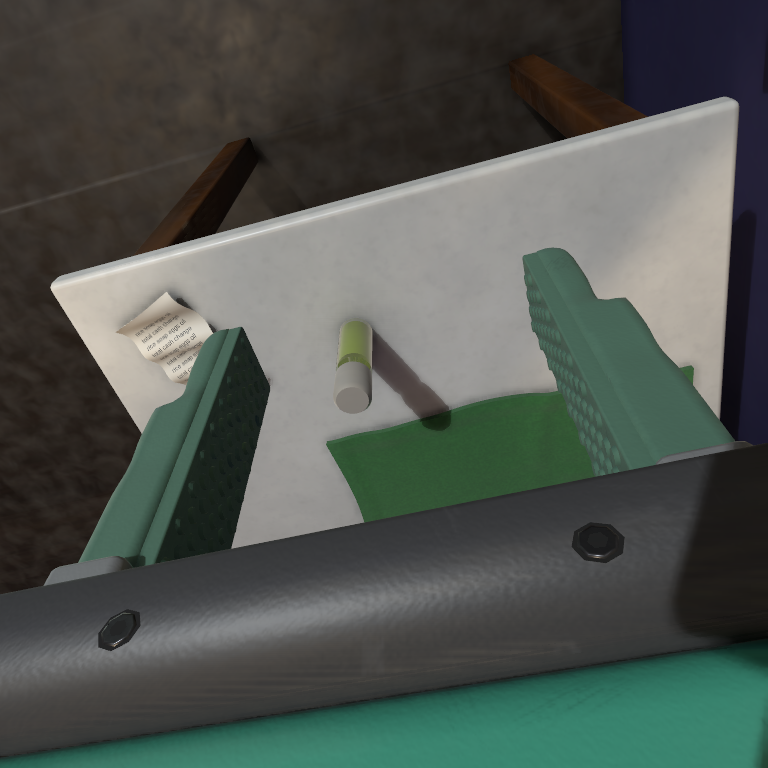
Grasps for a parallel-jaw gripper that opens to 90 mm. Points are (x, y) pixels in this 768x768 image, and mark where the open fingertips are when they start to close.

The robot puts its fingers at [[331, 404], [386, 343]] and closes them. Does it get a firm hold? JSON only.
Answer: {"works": true}

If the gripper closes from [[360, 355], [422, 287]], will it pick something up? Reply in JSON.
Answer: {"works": false, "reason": "finger_hits_object"}

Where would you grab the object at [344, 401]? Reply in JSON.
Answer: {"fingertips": [[319, 370], [388, 374]]}

